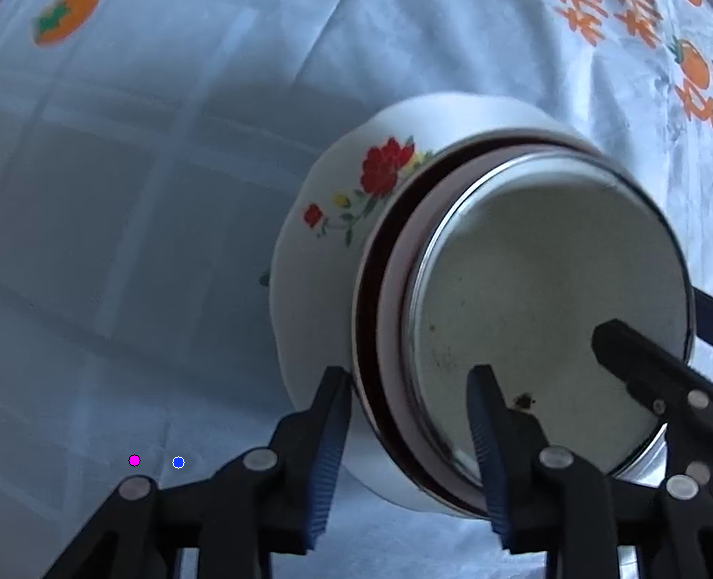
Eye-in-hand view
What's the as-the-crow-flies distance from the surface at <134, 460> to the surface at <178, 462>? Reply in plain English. Roughly 24 mm in a straight line.
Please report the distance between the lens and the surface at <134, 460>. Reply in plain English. The camera is 176 mm from the surface at <134, 460>.
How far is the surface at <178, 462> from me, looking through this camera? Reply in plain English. That's 178 mm.
